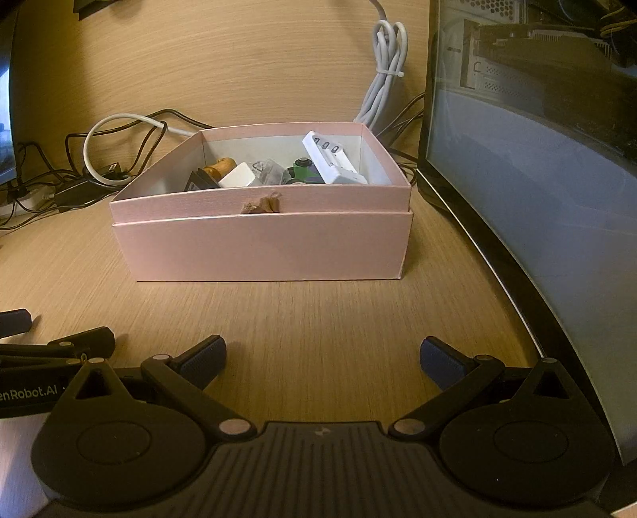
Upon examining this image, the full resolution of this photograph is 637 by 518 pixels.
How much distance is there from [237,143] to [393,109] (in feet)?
0.638

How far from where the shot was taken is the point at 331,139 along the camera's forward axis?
31.6 cm

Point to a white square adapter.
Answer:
(239, 175)

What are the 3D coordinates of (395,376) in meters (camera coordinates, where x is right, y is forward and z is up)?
(0.036, 0.142, -0.055)

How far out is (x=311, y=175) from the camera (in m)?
0.297

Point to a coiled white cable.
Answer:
(388,67)

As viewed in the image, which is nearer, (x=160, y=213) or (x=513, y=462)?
(x=513, y=462)

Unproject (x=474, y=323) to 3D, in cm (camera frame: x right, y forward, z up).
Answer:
(9.4, 16.9, -3.4)

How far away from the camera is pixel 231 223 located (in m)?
0.167

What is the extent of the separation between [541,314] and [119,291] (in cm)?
27.5

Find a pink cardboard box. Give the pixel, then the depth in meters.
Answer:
(262, 250), 0.180 meters

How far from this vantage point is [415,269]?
210mm

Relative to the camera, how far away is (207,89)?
318 mm

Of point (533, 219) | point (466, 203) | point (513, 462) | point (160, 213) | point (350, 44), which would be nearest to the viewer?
point (513, 462)

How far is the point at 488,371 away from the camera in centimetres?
7.6

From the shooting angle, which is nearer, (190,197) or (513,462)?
(513,462)

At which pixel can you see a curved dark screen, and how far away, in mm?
(537, 199), 133 mm

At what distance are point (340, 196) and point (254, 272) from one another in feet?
0.247

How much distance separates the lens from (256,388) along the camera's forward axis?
0.136m

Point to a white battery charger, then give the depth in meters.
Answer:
(330,159), 0.283 meters

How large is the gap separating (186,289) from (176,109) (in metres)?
0.291

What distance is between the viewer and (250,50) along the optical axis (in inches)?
11.46
